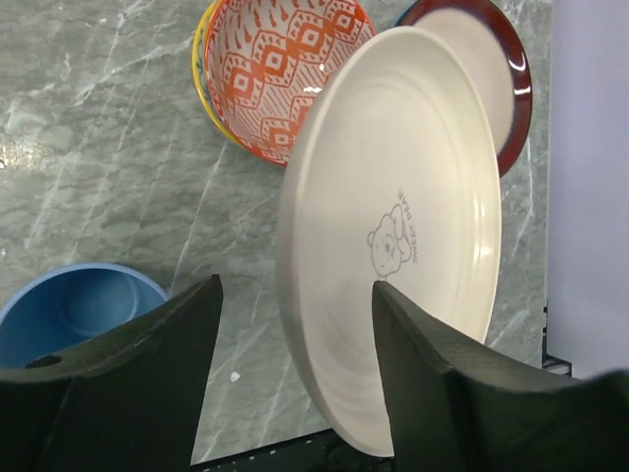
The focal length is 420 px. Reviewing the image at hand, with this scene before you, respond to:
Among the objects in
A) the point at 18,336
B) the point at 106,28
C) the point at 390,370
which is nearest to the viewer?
the point at 390,370

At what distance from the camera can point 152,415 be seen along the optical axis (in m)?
0.089

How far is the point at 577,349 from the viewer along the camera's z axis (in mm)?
575

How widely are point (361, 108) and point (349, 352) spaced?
0.109 meters

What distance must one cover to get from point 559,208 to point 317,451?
0.458 meters

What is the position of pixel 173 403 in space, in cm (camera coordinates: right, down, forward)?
(-3.5, 4.1, 10.2)

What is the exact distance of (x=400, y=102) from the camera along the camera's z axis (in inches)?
8.12

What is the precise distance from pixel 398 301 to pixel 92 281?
272mm

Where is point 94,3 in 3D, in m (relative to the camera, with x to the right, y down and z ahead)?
(-0.164, -0.173, 0.307)

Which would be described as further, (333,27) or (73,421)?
(333,27)

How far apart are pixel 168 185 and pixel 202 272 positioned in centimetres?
7.8

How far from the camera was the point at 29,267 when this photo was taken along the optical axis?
0.975 feet

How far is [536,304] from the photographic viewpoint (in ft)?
1.802

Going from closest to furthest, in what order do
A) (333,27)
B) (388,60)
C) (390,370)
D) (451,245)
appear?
1. (390,370)
2. (388,60)
3. (451,245)
4. (333,27)

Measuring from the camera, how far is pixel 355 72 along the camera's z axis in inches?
6.63

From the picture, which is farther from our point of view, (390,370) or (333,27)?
(333,27)

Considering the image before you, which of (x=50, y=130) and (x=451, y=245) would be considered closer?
(x=451, y=245)

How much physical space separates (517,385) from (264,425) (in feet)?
1.215

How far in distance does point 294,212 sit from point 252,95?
191 millimetres

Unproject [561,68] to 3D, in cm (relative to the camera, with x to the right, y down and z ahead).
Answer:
(33.3, -22.6, 55.9)

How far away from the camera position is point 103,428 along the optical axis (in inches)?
2.70

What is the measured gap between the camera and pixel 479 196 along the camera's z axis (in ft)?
0.855

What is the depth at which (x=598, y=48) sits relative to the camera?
527 mm
